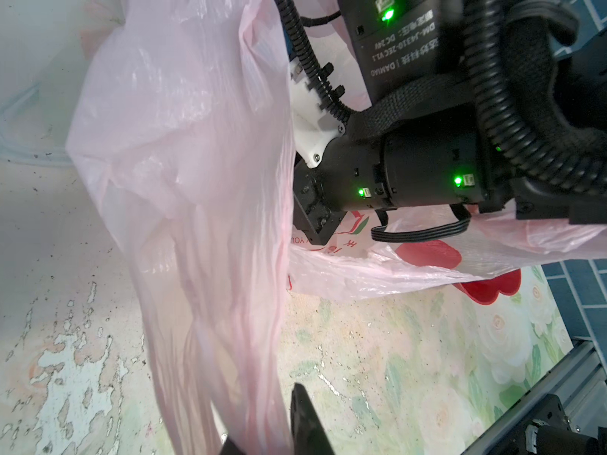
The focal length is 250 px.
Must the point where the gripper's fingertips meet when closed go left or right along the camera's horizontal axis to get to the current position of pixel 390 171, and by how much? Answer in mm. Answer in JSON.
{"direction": "right", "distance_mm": 62}

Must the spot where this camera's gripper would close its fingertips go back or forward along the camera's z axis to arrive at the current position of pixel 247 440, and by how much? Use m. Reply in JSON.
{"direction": "back", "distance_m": 0.027}

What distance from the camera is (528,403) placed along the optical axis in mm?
440

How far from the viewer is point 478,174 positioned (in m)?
0.13

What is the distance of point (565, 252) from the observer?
0.14m

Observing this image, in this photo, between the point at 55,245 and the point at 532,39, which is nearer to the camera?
the point at 532,39

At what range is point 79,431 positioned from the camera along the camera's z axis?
167 millimetres

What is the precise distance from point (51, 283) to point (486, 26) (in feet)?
1.01

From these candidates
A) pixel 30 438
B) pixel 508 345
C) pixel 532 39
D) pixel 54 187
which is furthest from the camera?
pixel 508 345

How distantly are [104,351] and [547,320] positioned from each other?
0.73 meters

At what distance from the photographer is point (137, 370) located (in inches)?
7.73

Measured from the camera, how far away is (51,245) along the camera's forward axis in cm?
19.3

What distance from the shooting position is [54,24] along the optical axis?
0.25m

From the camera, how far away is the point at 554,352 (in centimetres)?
52.3

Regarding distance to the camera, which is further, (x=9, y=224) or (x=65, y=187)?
(x=65, y=187)

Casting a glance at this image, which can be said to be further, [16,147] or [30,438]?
[16,147]

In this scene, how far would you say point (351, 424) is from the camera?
0.28 meters

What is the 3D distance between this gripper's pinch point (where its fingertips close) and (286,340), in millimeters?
189

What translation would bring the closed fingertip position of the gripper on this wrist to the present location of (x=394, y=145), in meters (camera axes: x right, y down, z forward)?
(0.062, -0.101, 0.065)

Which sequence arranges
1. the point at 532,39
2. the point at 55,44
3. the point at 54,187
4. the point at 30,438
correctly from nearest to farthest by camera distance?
the point at 532,39 → the point at 30,438 → the point at 54,187 → the point at 55,44

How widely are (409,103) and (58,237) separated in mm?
275

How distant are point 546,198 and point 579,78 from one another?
40 millimetres

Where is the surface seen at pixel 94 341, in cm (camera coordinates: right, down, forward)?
(-17.5, 8.9, 18.8)

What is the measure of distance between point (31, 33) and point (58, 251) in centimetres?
20.9

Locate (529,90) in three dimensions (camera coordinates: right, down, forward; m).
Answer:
(0.083, -0.047, 0.110)

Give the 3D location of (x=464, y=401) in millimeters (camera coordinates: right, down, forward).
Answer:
(227, 232, 375)

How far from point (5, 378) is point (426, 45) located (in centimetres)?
32.3
